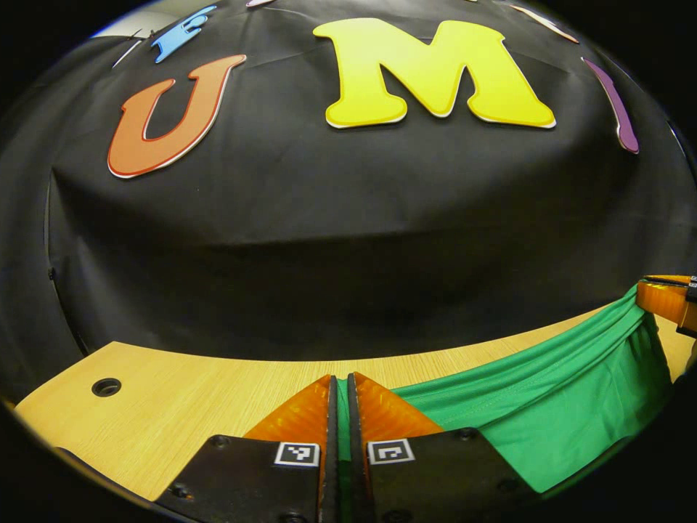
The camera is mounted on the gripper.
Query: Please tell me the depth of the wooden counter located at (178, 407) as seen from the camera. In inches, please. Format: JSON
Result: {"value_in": 6}
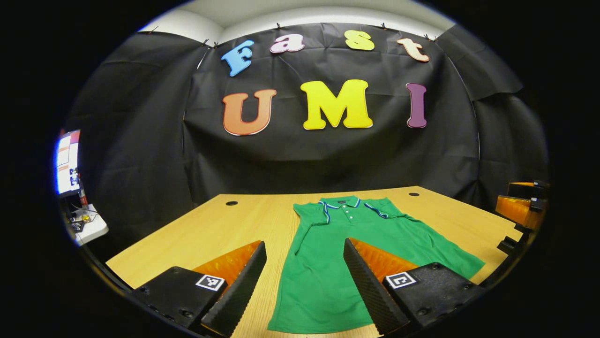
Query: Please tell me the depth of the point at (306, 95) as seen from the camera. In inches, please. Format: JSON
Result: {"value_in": 27}
